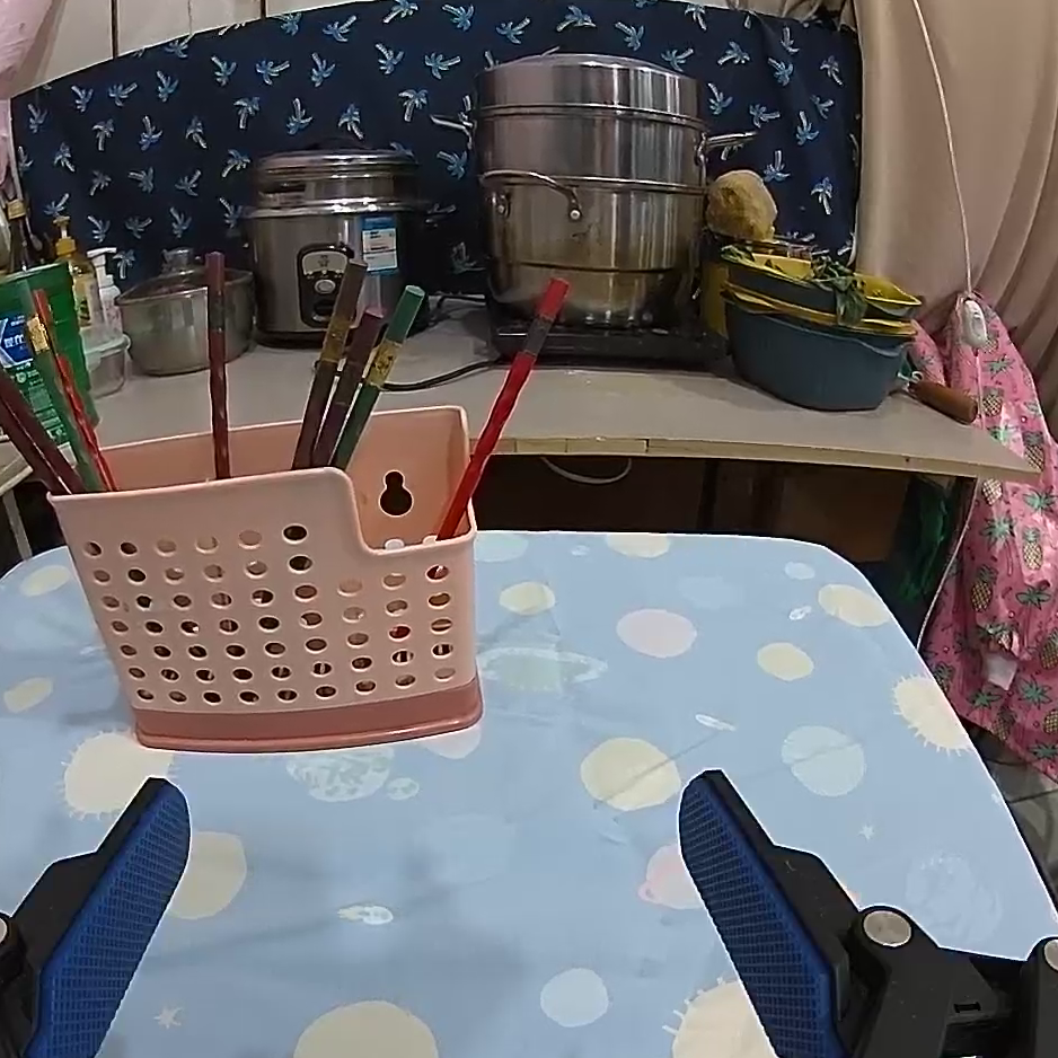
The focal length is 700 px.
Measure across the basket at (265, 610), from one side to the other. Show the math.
Real size ≈ 15.9 cm
Edge pixels: (255, 426), (288, 748)
Apparent size = √((288 − 255)² + (748 − 426)²) = 324 px
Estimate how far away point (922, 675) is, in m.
0.351
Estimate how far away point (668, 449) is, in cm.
58.6
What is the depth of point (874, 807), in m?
0.278
